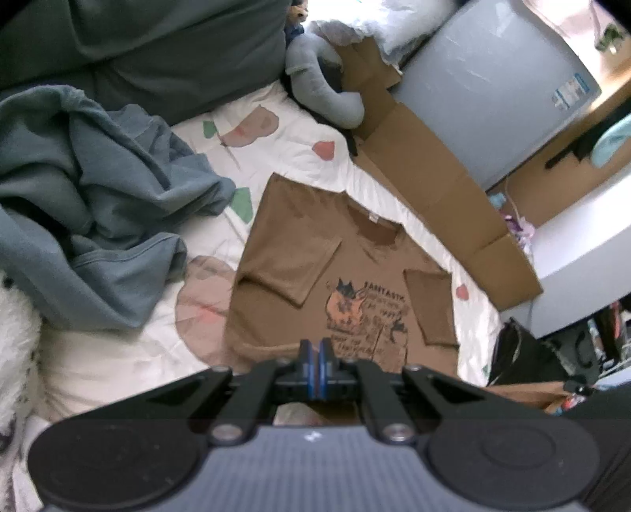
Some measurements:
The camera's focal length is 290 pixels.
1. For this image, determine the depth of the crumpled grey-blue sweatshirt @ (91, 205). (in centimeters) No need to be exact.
27cm
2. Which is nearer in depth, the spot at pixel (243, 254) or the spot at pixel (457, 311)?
the spot at pixel (243, 254)
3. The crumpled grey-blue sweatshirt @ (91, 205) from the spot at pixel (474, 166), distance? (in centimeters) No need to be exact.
85cm
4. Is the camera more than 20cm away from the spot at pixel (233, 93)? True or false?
true
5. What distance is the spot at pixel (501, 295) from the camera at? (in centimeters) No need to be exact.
71cm
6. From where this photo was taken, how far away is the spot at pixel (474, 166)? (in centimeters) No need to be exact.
68cm
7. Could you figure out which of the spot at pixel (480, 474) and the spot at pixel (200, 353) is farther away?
the spot at pixel (200, 353)
